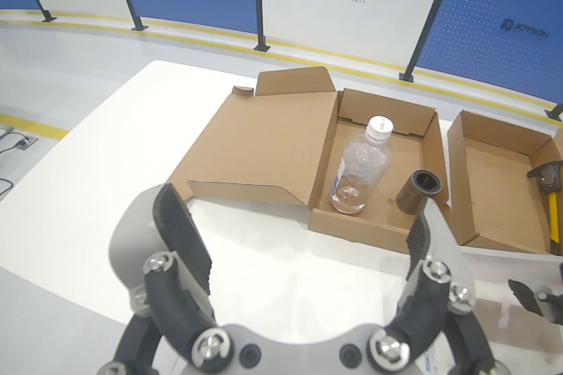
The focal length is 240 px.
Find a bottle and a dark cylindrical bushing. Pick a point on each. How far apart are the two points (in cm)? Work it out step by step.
Bottle: at (366, 160), depth ≈ 31.7 cm
Dark cylindrical bushing: at (423, 184), depth ≈ 40.0 cm
Difference in the image plane ≈ 12.4 cm
Depth difference = 40.0 − 31.7 = 8.3 cm
Distance = √(difference in the image plane² + depth difference²) = √(12.4² + 8.3²) = 14.9 cm
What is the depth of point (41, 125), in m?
1.60
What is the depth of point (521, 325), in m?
0.33
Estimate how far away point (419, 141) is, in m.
0.54
